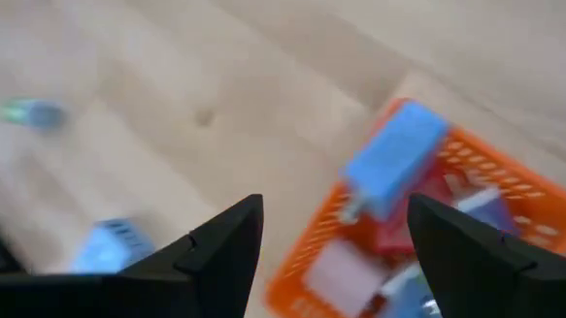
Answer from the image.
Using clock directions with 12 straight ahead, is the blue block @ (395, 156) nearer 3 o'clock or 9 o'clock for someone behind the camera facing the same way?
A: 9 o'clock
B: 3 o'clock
B: 3 o'clock
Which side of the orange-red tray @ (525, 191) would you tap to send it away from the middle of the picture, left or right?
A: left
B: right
A: left
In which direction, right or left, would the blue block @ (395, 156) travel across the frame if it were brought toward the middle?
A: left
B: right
A: left
